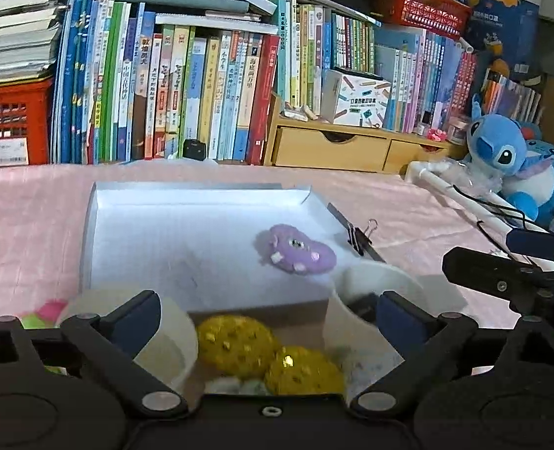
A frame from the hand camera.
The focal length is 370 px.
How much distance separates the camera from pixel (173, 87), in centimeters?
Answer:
I'd say 54.8 cm.
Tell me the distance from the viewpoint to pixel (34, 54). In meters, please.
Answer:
It's about 0.382 m away.
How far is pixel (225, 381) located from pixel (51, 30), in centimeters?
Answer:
Best guess: 47.6 cm.
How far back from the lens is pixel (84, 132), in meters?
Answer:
I'd estimate 0.496 m.
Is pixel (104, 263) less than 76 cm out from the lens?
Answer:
yes
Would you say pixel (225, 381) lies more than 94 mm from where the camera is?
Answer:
yes
